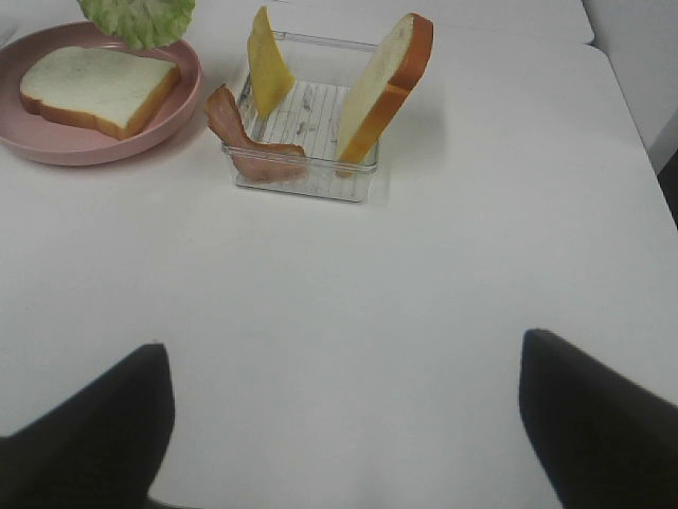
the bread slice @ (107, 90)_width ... 0.128 metres
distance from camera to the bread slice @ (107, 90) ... 0.504 metres
